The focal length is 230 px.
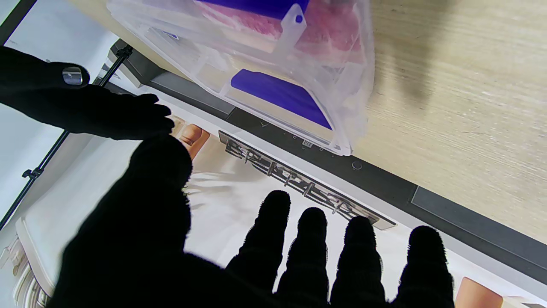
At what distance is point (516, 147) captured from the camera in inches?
7.16

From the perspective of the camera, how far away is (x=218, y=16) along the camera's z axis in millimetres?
130

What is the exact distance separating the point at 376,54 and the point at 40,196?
4.137 ft

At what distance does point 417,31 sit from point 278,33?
0.087 meters

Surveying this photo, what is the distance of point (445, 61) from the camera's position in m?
0.145

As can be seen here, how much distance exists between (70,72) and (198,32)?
0.168m

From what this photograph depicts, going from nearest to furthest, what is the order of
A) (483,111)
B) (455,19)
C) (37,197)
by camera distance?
1. (455,19)
2. (483,111)
3. (37,197)

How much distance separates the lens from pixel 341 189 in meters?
0.515

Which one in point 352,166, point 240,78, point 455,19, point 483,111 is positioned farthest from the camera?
point 352,166

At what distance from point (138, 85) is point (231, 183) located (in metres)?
0.688

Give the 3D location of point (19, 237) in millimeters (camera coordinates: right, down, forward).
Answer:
(-952, 303, 836)

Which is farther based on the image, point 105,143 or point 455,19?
point 105,143

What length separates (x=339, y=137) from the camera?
16.4 cm

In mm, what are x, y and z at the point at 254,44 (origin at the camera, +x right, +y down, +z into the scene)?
(-13, -54, 115)

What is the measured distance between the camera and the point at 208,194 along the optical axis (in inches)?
25.02

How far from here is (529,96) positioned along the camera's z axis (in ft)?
0.442

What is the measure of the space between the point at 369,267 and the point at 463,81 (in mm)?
134

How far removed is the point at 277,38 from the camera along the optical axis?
4.30 inches

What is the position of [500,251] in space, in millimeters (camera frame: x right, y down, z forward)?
(398, 175, 415)

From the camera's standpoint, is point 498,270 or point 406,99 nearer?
point 406,99

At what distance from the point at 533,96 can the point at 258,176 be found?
526mm

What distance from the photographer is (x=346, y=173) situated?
527 millimetres
